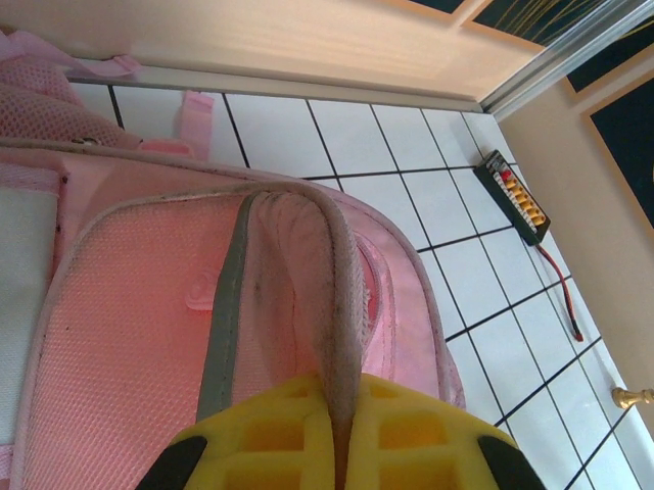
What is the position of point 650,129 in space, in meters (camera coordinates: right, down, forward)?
(0.471, -0.171, 0.580)

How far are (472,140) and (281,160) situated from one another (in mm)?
358

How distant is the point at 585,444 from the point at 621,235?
325 millimetres

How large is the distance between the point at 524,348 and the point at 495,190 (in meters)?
0.225

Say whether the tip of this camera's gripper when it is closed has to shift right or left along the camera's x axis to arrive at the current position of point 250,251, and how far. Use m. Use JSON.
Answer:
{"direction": "left", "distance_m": 0.026}

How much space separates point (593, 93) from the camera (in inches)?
24.58

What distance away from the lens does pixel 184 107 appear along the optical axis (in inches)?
14.11

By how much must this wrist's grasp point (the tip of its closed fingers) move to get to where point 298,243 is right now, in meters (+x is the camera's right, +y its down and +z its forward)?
(-0.008, -0.035, 0.012)

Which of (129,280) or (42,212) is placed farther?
(42,212)

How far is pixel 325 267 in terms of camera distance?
90mm

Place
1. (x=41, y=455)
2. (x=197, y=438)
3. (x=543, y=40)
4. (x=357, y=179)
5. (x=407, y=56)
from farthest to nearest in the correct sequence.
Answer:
(x=543, y=40)
(x=407, y=56)
(x=357, y=179)
(x=41, y=455)
(x=197, y=438)

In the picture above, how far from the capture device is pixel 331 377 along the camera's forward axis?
3.04 inches

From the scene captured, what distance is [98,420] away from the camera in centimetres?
17.4

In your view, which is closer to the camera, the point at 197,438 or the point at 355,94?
the point at 197,438

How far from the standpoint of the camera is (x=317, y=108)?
0.453 m

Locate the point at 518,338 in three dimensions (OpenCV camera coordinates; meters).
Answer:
(0.240, 0.113, 0.499)

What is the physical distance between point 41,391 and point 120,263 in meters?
0.068

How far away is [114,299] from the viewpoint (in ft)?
0.639

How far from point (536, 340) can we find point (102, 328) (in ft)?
1.664

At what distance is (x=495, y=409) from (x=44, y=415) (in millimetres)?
409

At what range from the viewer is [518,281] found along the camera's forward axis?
0.545m

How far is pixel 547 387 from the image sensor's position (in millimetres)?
495

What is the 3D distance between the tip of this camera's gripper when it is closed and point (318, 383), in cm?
1.4

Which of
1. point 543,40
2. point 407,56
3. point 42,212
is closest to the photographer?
point 42,212

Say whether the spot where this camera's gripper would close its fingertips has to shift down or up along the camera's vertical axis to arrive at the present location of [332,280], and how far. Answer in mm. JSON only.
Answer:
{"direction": "up", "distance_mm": 27}

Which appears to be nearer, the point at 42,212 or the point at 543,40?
the point at 42,212

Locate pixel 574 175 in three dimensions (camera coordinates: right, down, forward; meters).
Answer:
(0.410, -0.119, 0.658)
